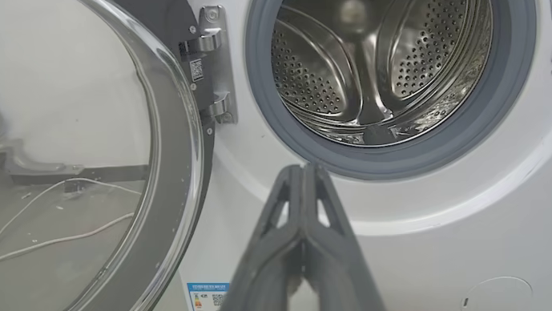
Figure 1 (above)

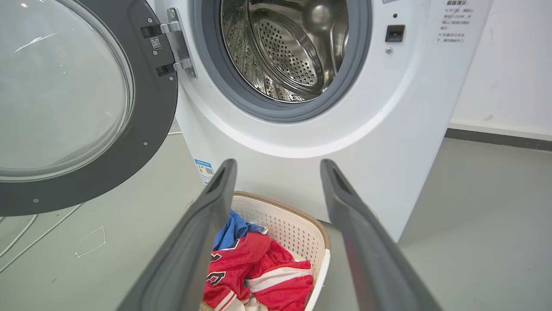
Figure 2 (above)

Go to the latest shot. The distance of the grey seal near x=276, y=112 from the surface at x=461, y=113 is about eight hundred millimetres.
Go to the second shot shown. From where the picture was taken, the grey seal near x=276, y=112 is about four hundred sixty-six millimetres away.
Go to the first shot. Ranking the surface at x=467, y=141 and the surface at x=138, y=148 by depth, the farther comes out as the surface at x=467, y=141.
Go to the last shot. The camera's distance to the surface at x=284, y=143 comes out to five hundred millimetres.
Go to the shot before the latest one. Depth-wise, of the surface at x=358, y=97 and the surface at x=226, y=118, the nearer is the surface at x=226, y=118.
